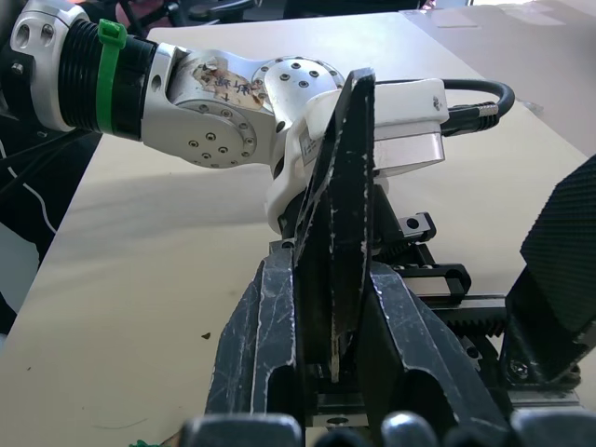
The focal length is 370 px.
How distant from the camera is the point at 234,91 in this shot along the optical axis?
7.83 inches

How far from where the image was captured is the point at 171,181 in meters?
0.273

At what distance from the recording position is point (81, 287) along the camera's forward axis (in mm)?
203

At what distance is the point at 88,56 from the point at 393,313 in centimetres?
20.1

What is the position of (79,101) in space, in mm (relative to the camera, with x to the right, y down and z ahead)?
(-118, -63, 193)

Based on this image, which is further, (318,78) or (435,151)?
(318,78)

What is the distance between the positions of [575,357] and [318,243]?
7.2cm

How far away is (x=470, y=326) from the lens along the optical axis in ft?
0.390

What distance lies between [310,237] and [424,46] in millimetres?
480

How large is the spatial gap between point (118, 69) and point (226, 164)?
0.245 feet

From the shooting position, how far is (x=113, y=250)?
22.4 cm

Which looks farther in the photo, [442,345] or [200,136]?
[200,136]

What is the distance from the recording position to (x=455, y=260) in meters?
0.209

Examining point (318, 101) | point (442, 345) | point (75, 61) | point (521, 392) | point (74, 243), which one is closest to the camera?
point (442, 345)

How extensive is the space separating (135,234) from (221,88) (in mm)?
108

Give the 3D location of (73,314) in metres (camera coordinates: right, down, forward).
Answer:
(-0.119, 0.049, 0.190)

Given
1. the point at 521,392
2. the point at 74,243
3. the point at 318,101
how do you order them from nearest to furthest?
1. the point at 521,392
2. the point at 318,101
3. the point at 74,243

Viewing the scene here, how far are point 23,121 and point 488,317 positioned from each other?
24.9 centimetres

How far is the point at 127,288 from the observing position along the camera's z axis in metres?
0.202

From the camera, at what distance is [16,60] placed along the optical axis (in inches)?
7.10

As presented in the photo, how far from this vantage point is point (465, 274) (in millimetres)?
124

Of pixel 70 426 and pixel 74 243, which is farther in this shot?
pixel 74 243

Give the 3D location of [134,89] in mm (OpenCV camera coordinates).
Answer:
(-89, -70, 194)
